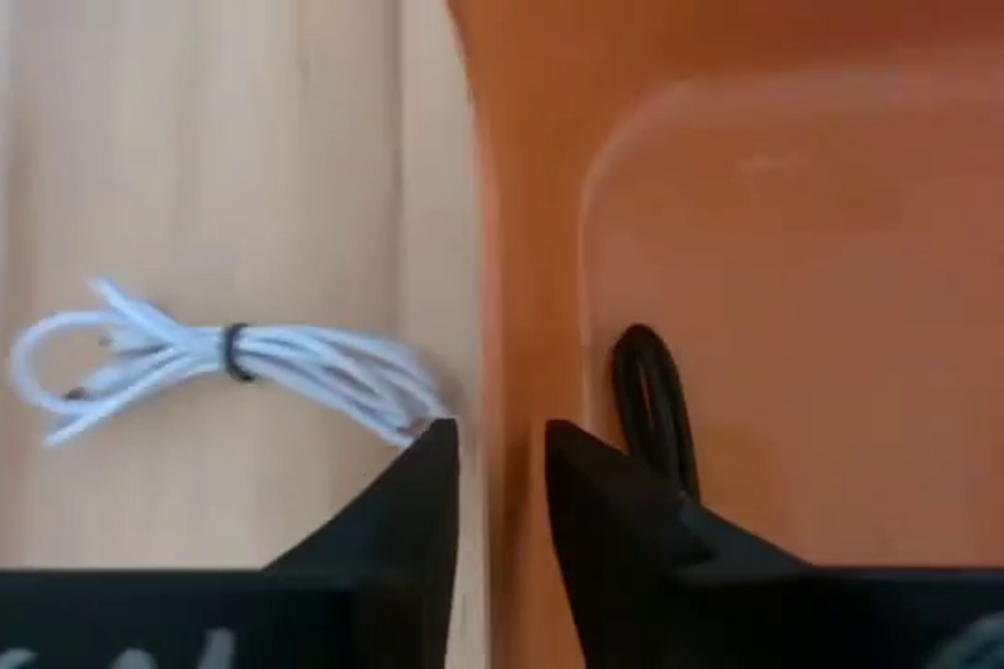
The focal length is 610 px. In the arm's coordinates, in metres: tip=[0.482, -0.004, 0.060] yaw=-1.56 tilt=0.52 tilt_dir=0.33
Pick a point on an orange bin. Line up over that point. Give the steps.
Orange bin: at (766, 158)
Where the gripper would land: (524, 434)
Error right in the image ≈ 0.062 m
Error up in the image ≈ 0.067 m
Image right, in the arm's axes = (cos(yaw), sin(yaw)) = (cos(-1.56), sin(-1.56)) = (0.011, -1.000)
Image up, in the arm's axes = (-sin(yaw), cos(yaw)) = (1.000, 0.011)
Move = error right * image right + error up * image up = 0.062 * (0.011, -1.000) + 0.067 * (1.000, 0.011) = (0.068, -0.061) m
New position = tip + move = (0.482, -0.004) + (0.068, -0.061) = (0.550, -0.065) m
Distance to move = sqrt(0.068^2 + (-0.061)^2) = 0.091 m
Already lined up (within 0.02 m)? 0.091 >= 0.02, so no
